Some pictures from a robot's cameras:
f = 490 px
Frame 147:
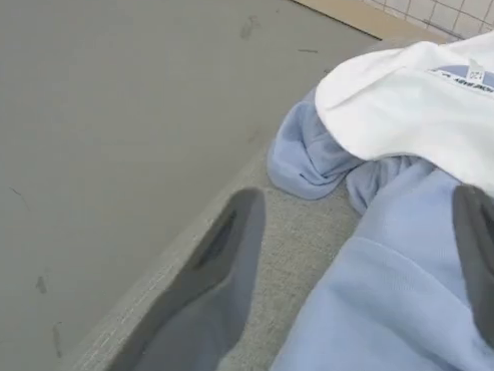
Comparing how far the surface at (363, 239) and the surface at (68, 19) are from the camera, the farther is the surface at (68, 19).
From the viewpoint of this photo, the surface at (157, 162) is 0.82 meters away.
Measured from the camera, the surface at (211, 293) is 0.09 meters away.
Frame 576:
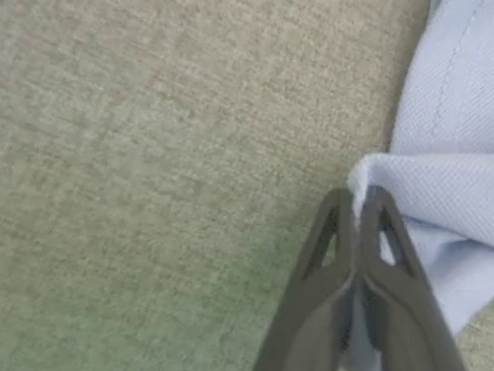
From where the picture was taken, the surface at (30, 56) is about 0.11 meters away.
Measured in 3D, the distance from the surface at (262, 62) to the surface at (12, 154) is 0.05 meters.
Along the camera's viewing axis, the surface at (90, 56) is 0.11 meters out.
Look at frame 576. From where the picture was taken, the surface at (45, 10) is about 0.11 meters away.
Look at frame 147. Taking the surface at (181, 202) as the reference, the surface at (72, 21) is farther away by 0.28 meters.
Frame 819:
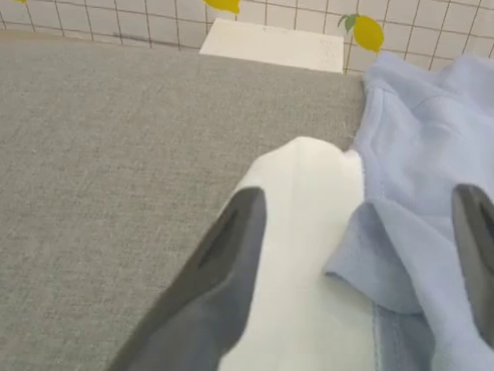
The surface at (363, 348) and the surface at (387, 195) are 0.08 meters apart.
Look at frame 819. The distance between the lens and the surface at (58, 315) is 0.20 meters.
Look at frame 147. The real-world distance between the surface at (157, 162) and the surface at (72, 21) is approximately 0.43 meters.
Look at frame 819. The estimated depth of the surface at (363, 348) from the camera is 0.18 meters.
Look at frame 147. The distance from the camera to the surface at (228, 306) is 0.09 meters.
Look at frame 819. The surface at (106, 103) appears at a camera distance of 0.30 meters.
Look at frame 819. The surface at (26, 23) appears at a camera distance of 0.92 meters.
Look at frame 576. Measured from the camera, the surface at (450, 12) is 0.12 meters away.
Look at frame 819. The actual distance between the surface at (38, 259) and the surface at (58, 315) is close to 0.03 meters.
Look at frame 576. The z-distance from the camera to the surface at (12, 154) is 0.11 meters.
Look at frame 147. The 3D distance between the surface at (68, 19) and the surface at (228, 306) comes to 1.10 meters.
